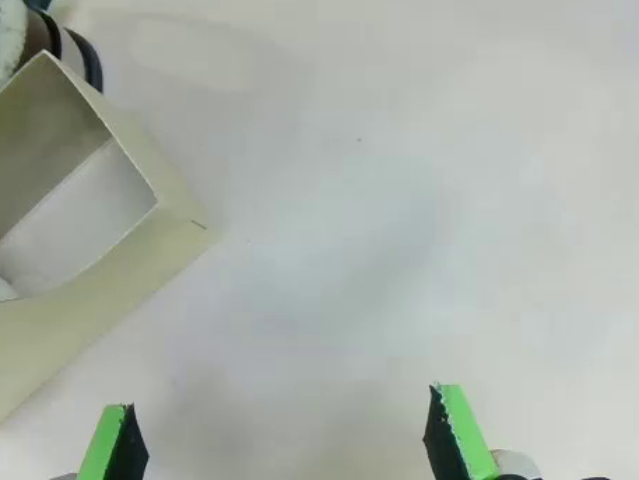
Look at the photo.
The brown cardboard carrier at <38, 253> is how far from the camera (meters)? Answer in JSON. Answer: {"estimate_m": 0.250}
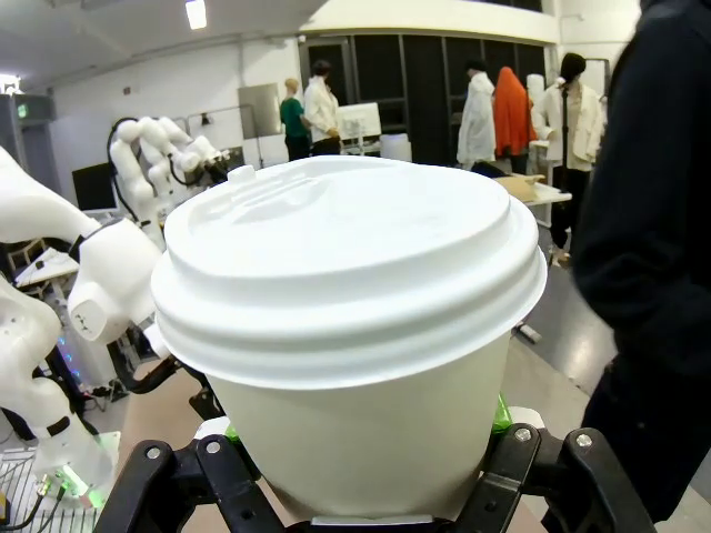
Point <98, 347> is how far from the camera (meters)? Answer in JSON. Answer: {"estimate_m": 2.036}
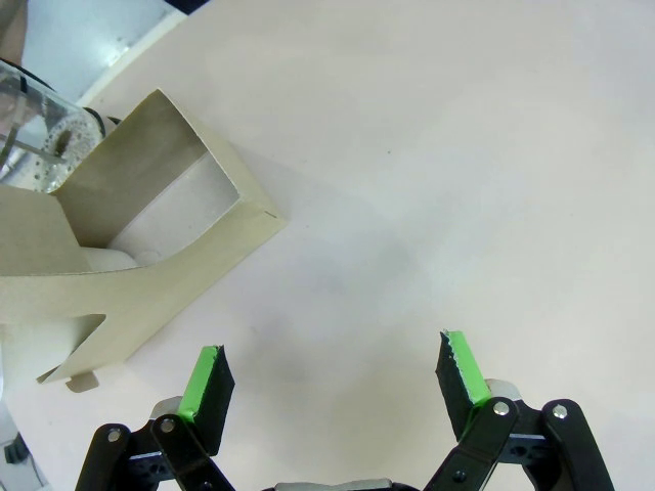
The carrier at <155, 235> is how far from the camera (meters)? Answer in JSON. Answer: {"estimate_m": 0.262}
